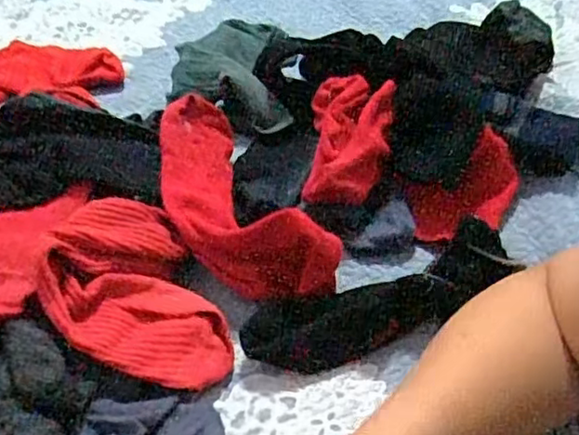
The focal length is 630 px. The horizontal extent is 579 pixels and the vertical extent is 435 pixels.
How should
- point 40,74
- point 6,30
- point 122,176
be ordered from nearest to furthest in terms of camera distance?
point 122,176 < point 40,74 < point 6,30

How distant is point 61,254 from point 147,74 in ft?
0.843

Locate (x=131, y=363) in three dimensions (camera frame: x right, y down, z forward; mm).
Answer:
(-91, 84, 373)

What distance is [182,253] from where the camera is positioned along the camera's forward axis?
417 millimetres

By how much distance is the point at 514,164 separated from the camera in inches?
18.29

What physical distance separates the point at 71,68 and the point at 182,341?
308 mm

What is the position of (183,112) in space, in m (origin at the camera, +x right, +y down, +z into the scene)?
(-0.080, -0.079, 0.484)

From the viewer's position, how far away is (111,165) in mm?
448

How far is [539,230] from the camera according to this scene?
1.505ft

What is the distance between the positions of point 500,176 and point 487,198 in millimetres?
21

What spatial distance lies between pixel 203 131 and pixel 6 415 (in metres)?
0.241

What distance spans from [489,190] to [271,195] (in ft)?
0.530

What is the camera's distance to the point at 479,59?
0.537 meters

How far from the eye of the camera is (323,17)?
2.157 ft

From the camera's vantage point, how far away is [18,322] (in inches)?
15.07

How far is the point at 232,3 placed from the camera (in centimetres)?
67.6

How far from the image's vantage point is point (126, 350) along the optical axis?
0.378m

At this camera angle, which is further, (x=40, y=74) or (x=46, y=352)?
(x=40, y=74)

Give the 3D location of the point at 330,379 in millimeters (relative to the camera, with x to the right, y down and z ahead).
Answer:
(25, 100, 391)

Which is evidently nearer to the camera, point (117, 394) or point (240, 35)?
point (117, 394)

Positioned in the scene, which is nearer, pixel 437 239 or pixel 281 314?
pixel 281 314

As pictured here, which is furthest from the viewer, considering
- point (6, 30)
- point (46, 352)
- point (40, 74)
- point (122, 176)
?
point (6, 30)

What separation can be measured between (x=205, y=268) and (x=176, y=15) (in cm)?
34.9
